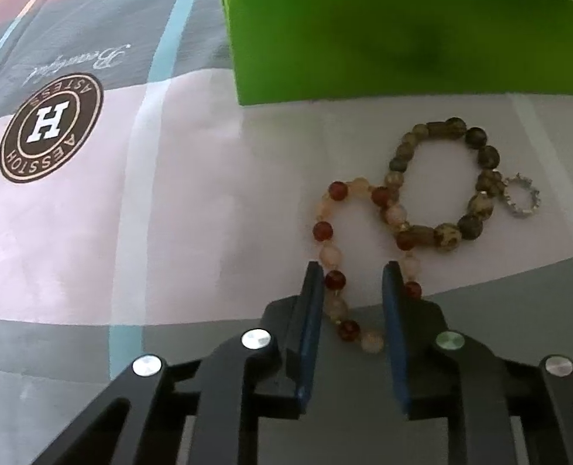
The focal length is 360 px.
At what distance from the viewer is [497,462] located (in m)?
0.043

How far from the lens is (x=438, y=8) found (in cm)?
11.9

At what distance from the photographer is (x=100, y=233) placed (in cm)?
14.7

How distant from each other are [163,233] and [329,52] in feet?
0.347

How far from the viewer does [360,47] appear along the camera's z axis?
14.0cm

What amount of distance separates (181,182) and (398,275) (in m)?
0.101

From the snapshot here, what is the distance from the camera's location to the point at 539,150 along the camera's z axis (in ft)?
0.509

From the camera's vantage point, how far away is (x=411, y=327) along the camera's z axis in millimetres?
84

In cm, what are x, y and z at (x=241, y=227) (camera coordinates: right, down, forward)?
(-1.8, -0.2, 14.6)

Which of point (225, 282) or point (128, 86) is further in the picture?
point (128, 86)

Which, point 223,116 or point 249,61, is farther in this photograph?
point 223,116

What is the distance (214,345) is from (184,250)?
40 millimetres

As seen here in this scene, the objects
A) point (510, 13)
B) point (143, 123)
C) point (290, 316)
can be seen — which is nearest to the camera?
point (290, 316)

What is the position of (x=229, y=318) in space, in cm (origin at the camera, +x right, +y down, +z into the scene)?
(-2.2, 3.2, 13.1)

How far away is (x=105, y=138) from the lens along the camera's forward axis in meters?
0.169

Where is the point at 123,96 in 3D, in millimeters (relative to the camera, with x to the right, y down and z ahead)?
(-96, -72, 181)

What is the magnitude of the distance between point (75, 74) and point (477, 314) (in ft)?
0.864

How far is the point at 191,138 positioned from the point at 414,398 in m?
0.146

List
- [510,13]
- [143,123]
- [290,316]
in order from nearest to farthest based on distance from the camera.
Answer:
1. [290,316]
2. [510,13]
3. [143,123]

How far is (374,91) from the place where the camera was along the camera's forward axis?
0.167m

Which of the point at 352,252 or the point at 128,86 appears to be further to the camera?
the point at 128,86

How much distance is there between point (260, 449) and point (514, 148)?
0.182 meters

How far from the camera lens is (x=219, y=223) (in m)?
0.147
